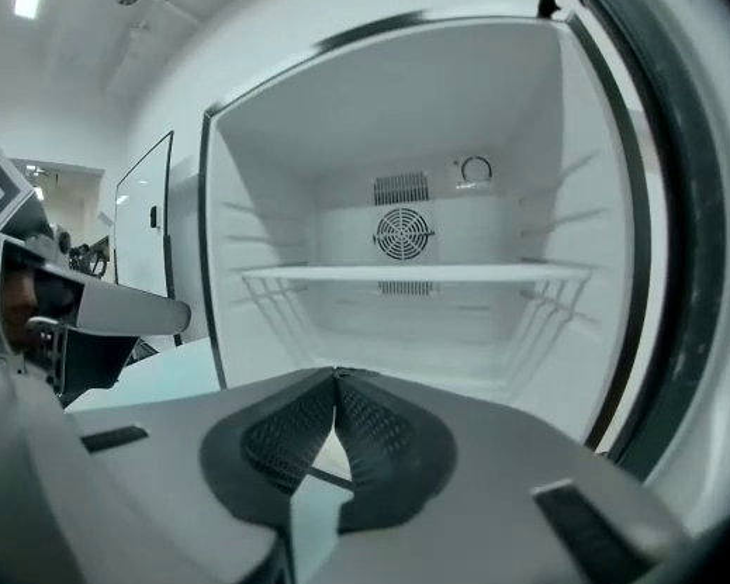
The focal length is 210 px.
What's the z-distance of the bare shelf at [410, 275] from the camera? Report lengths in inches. The camera sees the bare shelf at [410, 275] at a depth of 7.4 inches.
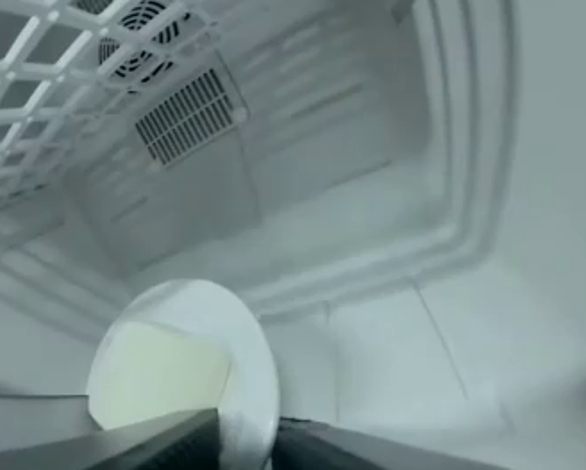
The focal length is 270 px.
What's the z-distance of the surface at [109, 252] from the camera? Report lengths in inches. The camera sees the surface at [109, 252] at a depth of 10.0 inches.
